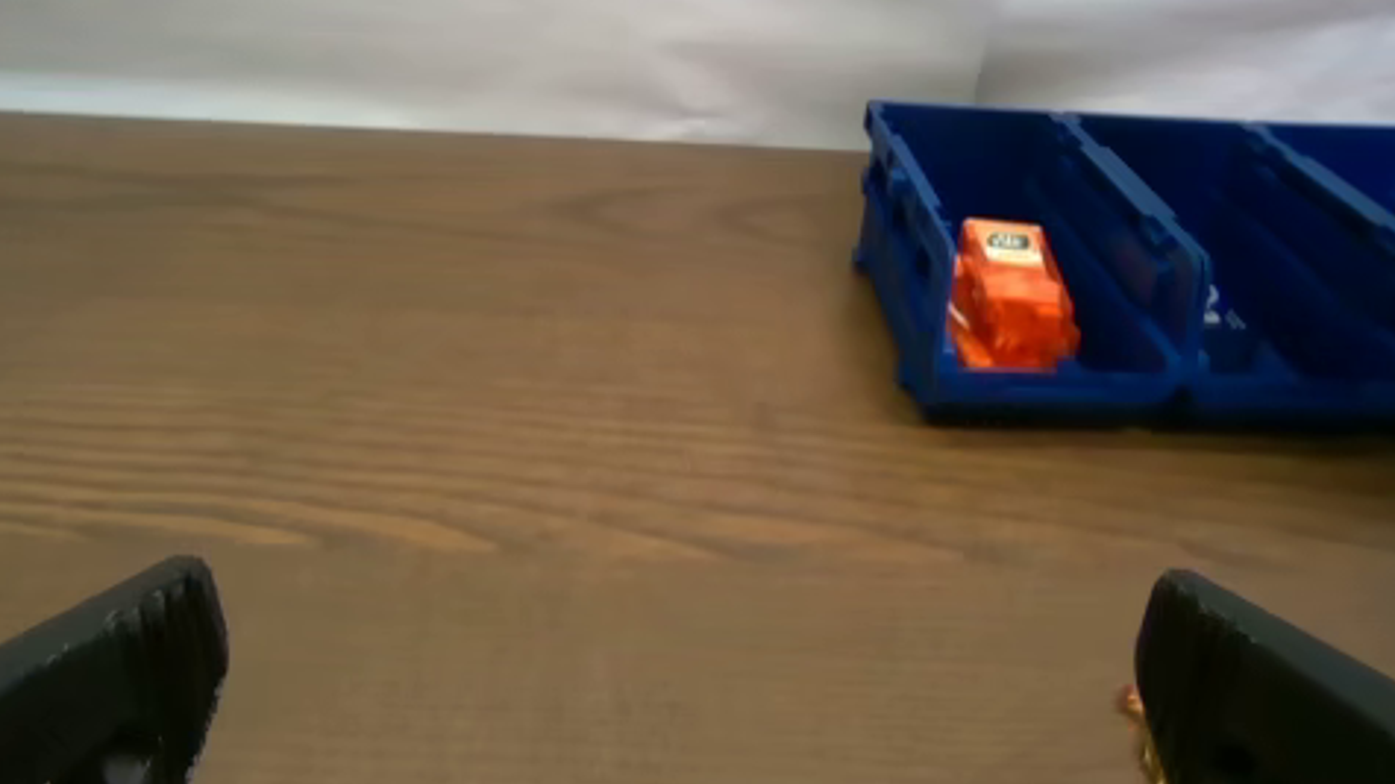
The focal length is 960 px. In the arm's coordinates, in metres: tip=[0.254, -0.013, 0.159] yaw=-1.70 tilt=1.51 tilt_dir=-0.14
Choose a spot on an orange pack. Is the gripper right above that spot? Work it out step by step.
Orange pack: at (1011, 303)
Where the gripper would land: below the picture
Error right in the picture ≈ 0.137 m
Error up in the picture ≈ 0.278 m
Picture right, in the arm's axes = (cos(yaw), sin(yaw)) = (cos(-1.70), sin(-1.70)) = (-0.129, -0.992)
Picture up, in the arm's axes = (-sin(yaw), cos(yaw)) = (0.992, -0.129)
Move = error right × picture right + error up × picture up = 0.137 × (-0.129, -0.992) + 0.278 × (0.992, -0.129) = (0.258, -0.172) m
Goal = tip + move = (0.254, -0.013) + (0.258, -0.172) = (0.512, -0.185) m
Distance to move = √(0.258² + (-0.172)²) = 0.310 m
Lined up (within 0.02 m)? 0.310 ≥ 0.02, so no
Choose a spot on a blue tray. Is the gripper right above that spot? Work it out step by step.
Blue tray: at (1323, 274)
Where the gripper would land: below the picture
Error right in the picture ≈ 0.286 m
Error up in the picture ≈ 0.320 m
Picture right, in the arm's axes = (cos(yaw), sin(yaw)) = (cos(-1.70), sin(-1.70)) = (-0.129, -0.992)
Picture up, in the arm's axes = (-sin(yaw), cos(yaw)) = (0.992, -0.129)
Move = error right × picture right + error up × picture up = 0.286 × (-0.129, -0.992) + 0.320 × (0.992, -0.129) = (0.281, -0.325) m
Goal = tip + move = (0.254, -0.013) + (0.281, -0.325) = (0.535, -0.338) m
Distance to move = √(0.281² + (-0.325)²) = 0.430 m
Lined up (within 0.02 m)? 0.430 ≥ 0.02, so no
